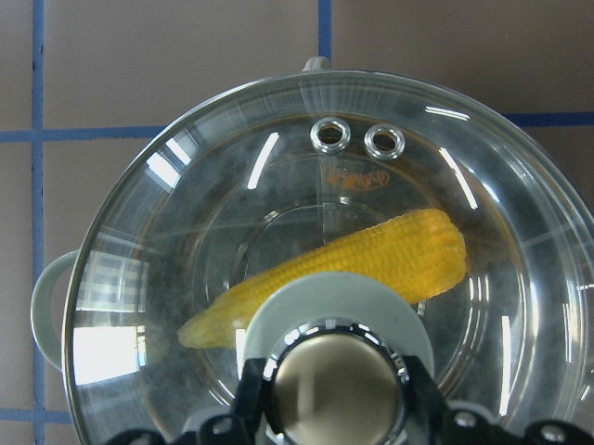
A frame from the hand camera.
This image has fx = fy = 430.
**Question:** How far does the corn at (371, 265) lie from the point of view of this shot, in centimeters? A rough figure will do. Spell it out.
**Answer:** Twenty-four centimetres.

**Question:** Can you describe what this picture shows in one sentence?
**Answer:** A view from above of a yellow ear of corn seen through a clear glass lid on a pot, which sits on a brownish tiled surface with blue lines, with a round metallic-looking knob at the bottom of the view.

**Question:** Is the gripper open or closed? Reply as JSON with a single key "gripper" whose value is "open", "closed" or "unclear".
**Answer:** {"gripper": "unclear"}

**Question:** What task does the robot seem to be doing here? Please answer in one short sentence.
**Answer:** It seems to be handling the glass lid of a pot, either lifting it off or putting it on.

